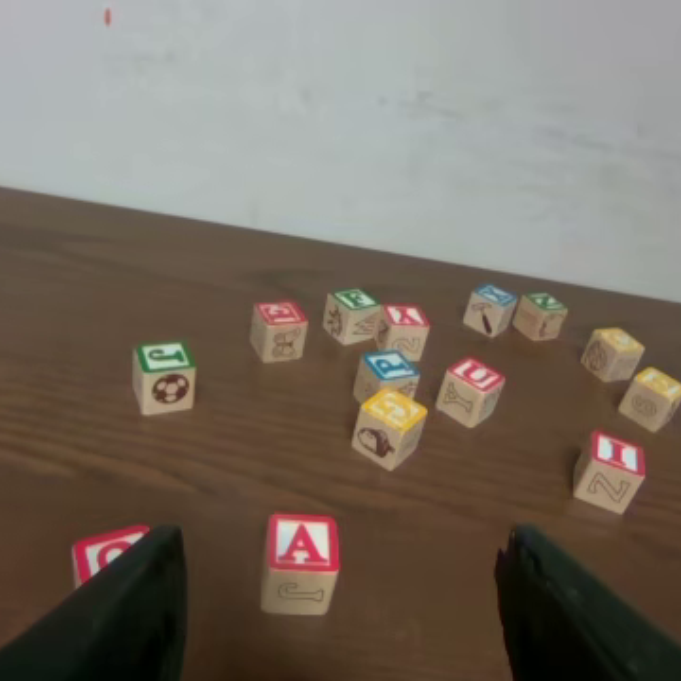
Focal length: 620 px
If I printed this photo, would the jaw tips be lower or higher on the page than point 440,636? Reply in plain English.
The jaw tips are higher in the photo.
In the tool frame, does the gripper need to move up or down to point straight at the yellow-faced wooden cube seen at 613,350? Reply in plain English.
You'd move down.
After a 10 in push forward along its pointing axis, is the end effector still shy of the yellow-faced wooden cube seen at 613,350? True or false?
True.
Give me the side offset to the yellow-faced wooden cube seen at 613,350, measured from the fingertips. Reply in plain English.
Just about 8.3 in to the right.
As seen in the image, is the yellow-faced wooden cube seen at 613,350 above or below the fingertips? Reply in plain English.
In the image, the yellow-faced wooden cube seen at 613,350 is above the fingertips.
